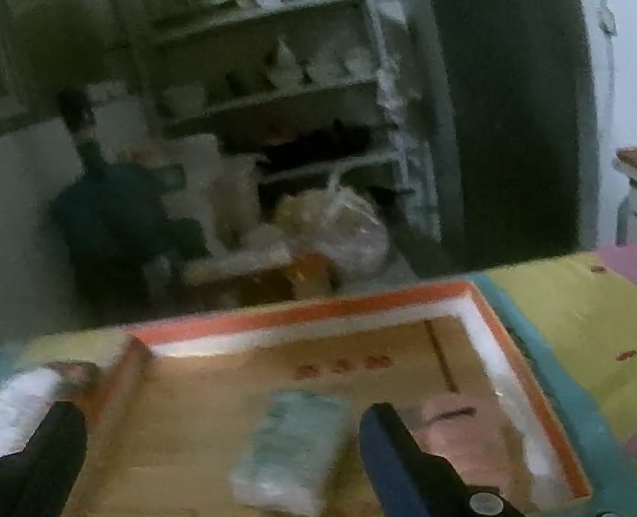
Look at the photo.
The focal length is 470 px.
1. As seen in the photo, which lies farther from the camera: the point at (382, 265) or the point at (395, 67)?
The farther one is the point at (395, 67).
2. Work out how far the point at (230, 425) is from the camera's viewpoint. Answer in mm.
Somewhere near 311 mm.
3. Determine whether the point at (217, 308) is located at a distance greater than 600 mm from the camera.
Yep
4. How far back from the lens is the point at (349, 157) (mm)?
Roughly 2012 mm from the viewpoint.
